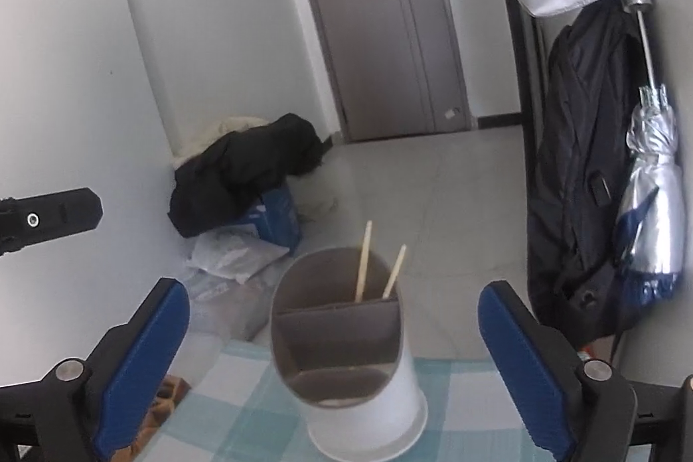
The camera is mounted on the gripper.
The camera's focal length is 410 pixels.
Question: Camera-to-black backpack range?
A. 20.6 centimeters
B. 36.6 centimeters
Answer: B.

Question: Edge to edge, how wide is the cloth located at (x=249, y=164)?
A. 10.9 centimeters
B. 5.3 centimeters
C. 22.6 centimeters
Answer: C.

Question: The cloth located at (x=249, y=164) and the umbrella: which of them is farther from the lens?
A. the cloth
B. the umbrella
Answer: A.

